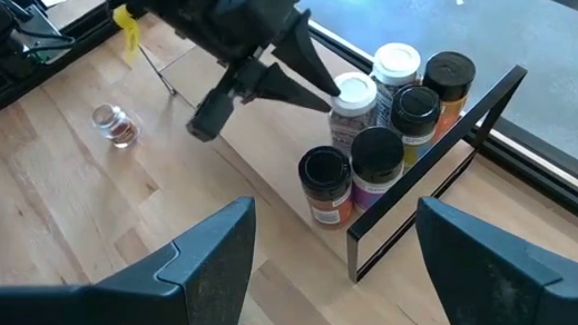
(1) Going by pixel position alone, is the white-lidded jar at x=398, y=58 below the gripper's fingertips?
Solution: no
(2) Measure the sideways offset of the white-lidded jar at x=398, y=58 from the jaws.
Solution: right by 80 mm
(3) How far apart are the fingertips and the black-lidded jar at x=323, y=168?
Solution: 197 mm
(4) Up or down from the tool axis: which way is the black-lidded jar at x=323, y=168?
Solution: down
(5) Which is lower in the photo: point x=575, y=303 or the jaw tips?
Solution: point x=575, y=303
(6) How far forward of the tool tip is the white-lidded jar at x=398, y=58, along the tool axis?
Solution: 265 mm
